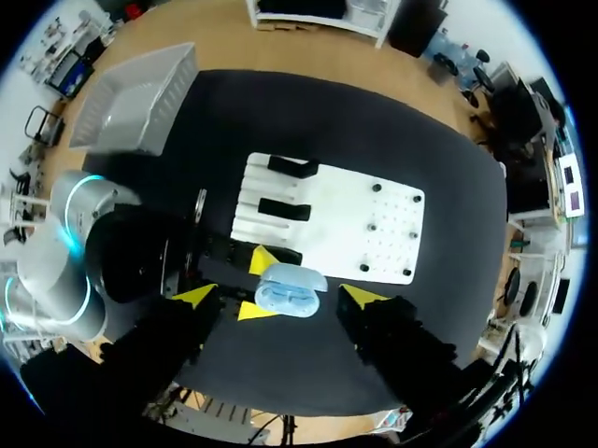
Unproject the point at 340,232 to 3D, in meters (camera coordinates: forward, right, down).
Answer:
(0.276, 0.077, 0.021)

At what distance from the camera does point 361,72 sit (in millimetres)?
1106

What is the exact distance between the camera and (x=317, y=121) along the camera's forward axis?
0.966 feet

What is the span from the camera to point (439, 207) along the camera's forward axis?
0.281 m

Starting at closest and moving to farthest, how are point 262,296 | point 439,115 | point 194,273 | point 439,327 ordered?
point 262,296 → point 194,273 → point 439,327 → point 439,115

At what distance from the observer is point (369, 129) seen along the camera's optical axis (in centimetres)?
29.3

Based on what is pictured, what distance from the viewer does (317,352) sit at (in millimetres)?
268

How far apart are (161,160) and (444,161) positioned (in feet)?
1.761

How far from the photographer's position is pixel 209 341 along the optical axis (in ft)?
0.884

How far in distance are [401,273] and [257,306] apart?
0.788 ft

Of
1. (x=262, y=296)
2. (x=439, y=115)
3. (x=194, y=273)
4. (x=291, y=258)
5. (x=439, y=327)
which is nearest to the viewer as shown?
(x=262, y=296)

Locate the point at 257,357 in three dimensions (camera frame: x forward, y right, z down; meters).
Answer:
(0.268, -0.049, 0.232)

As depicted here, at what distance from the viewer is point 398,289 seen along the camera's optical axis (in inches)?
10.72

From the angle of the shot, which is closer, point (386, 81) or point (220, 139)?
point (220, 139)

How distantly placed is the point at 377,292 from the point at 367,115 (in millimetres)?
301

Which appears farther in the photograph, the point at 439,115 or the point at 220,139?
the point at 439,115

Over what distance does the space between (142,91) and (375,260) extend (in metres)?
0.624

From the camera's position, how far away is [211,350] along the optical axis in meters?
0.268

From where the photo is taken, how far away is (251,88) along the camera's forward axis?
0.303 m

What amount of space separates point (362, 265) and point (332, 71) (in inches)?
55.92

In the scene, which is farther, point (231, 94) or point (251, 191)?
point (231, 94)

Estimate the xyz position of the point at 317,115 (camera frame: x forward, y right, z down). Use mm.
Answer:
(296, 51, -171)

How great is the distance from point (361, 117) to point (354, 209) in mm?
167
